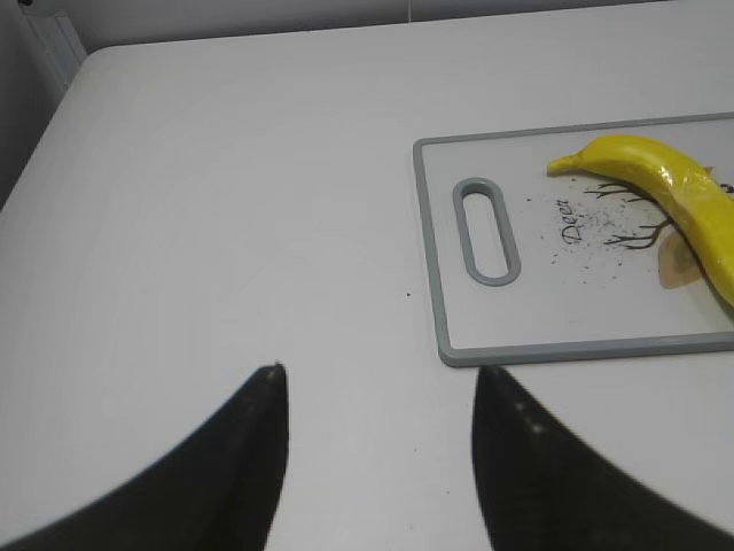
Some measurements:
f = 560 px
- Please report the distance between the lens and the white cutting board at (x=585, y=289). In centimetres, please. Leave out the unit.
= 39.8
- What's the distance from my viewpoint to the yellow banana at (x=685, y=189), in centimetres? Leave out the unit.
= 41.3
